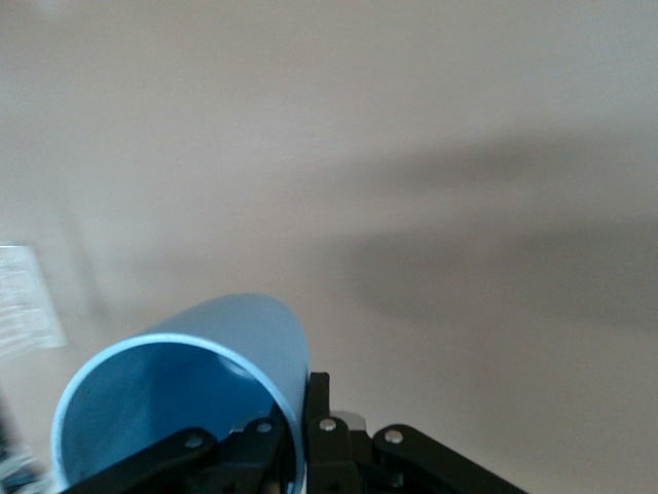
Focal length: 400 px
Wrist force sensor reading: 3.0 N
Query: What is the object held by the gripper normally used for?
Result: It looks like a cup, which is normally used for holding drinks.
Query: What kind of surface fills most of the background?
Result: A plain, smooth, beige-grey surface
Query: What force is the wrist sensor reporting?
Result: 3.0 N
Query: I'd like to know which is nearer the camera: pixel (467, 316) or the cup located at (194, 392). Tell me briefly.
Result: The cup located at (194, 392) is nearer.
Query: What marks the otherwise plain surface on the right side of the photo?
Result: Soft, blurry dark shadows fall across it.
